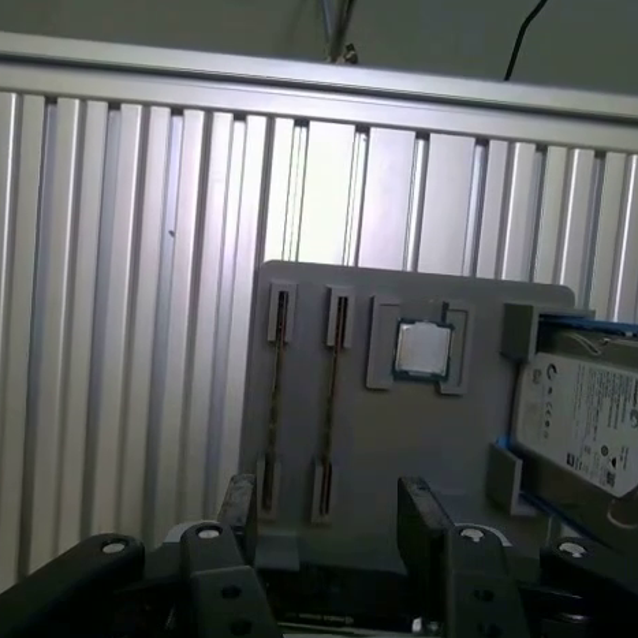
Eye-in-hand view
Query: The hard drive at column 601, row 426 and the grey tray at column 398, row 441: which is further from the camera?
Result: The grey tray is the more distant one.
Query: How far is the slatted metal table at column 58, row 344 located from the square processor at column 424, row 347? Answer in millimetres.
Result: approx 233 mm
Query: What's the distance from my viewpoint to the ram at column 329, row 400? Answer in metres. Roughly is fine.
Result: 0.34 m.
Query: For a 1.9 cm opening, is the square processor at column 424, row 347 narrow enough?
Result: nope
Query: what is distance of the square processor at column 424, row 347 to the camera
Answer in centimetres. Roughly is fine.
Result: 34 cm, roughly.
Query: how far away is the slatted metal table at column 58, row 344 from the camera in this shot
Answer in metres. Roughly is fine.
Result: Somewhere near 0.35 m.
